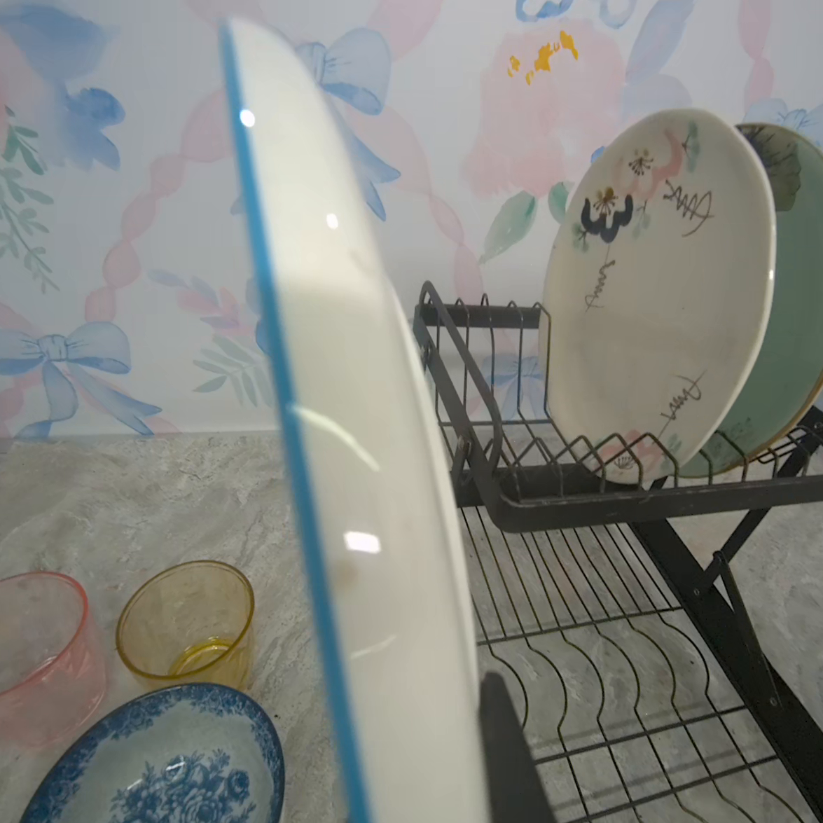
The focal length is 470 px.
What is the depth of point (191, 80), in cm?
41.4
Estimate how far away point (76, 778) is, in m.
0.241
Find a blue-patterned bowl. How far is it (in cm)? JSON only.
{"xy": [164, 771], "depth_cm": 27.1}
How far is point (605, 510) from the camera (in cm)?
22.8
